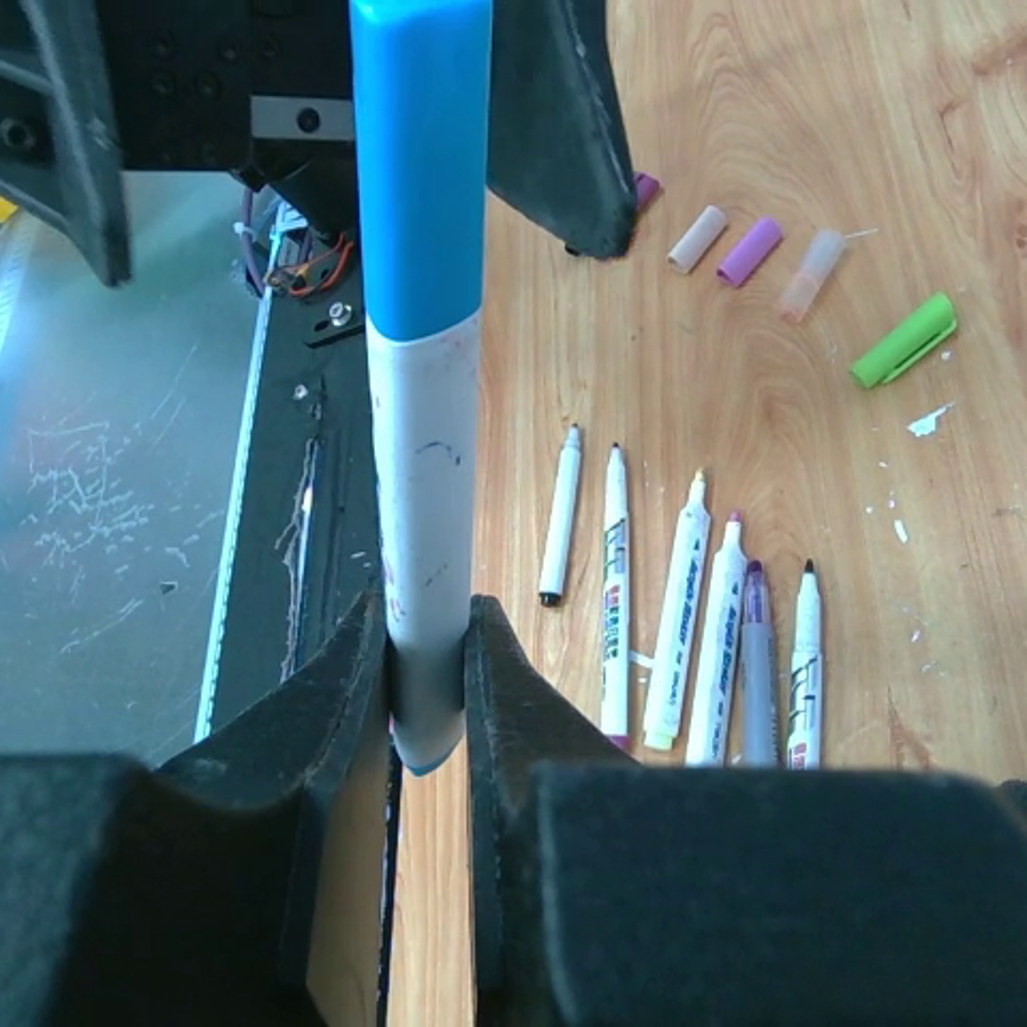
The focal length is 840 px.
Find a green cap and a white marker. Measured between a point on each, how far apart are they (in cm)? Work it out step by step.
Green cap: pixel (933, 322), depth: about 30.5 cm
White marker: pixel (692, 529), depth: about 32.6 cm
Offset in the image plane: about 11.4 cm
Depth offset = 32.6 - 30.5 = 2.1 cm
Total distance = sqrt(offset in the image plane^2 + depth offset^2) = sqrt(11.4^2 + 2.1^2) = 11.6 cm
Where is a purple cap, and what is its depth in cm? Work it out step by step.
Pixel: (743, 257)
Edges: (724, 281), (775, 224)
Size in pixels = sqrt((775 - 724)^2 + (281 - 224)^2) = 76 px
True size: about 3.3 cm
Distance from the camera = focal length * true size / size in pixels = 840 * 3.3 / 76 = 36.5 cm
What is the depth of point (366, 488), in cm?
44.2
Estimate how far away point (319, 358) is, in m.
0.497
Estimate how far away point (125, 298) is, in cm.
65.5
